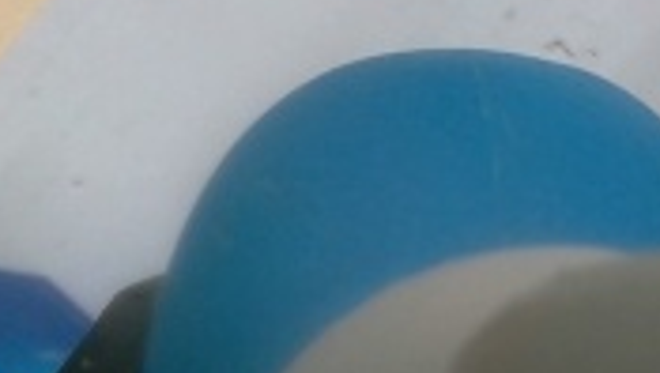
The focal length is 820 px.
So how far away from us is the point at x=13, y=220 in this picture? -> 502 mm
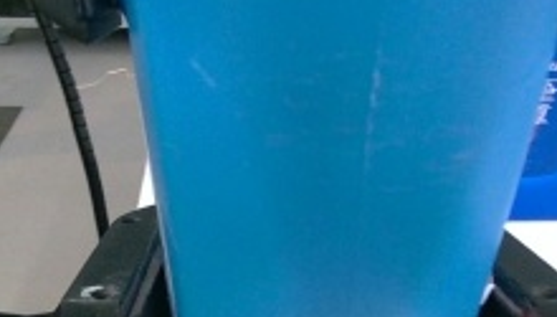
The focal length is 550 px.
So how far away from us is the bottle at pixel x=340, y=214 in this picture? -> 57 mm
